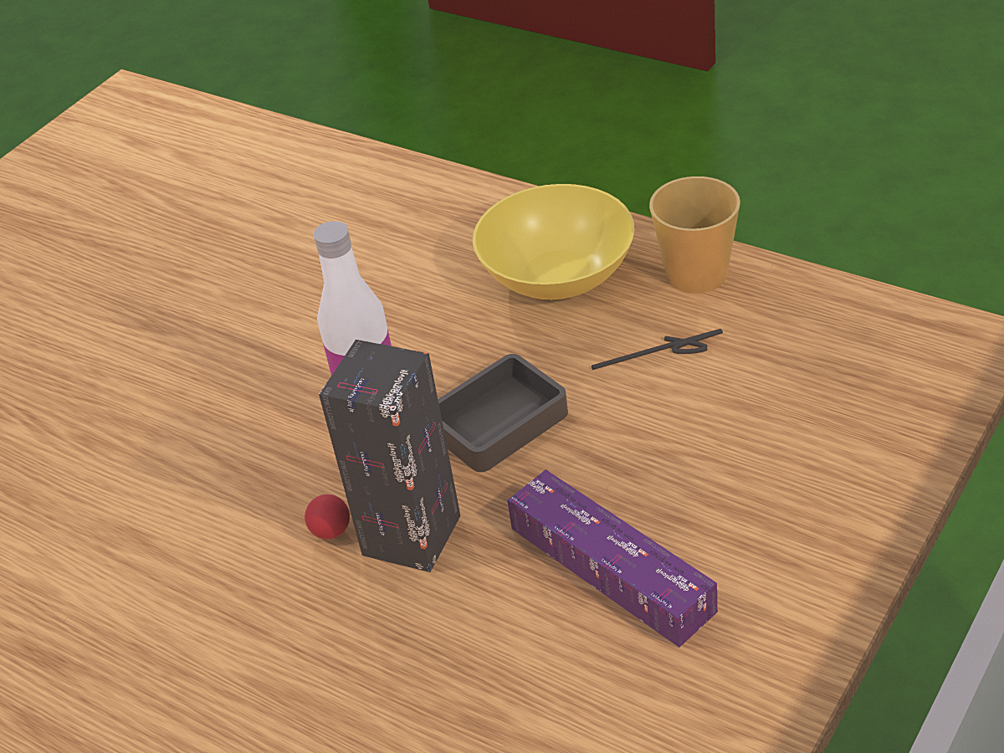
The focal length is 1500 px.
Q: Say which is nearer to the lens: the bowl @ <554, 239> or the point at <170, 17>.
[1] the bowl @ <554, 239>
[2] the point at <170, 17>
A: 1
Q: i need the depth for the box @ <391, 453>
[1] 1.2 meters
[2] 2.5 meters
[3] 5.1 meters
A: 1
Q: distance from camera to the tray @ <500, 412>?
[1] 1.4 meters
[2] 2.7 meters
A: 1
